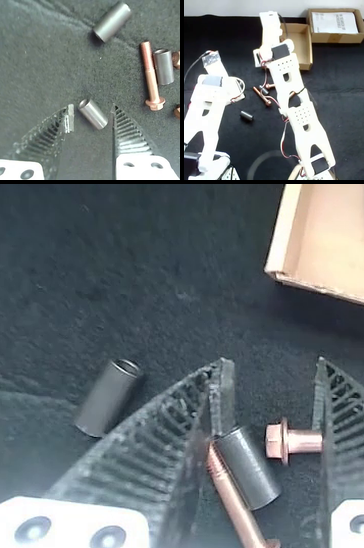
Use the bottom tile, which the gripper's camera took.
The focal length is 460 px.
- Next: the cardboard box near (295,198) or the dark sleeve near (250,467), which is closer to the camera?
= cardboard box
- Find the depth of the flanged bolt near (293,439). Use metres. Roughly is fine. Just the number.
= 0.20
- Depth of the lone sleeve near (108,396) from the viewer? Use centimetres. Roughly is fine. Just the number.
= 21
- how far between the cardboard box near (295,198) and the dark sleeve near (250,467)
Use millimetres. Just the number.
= 115
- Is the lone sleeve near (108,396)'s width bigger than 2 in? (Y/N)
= N
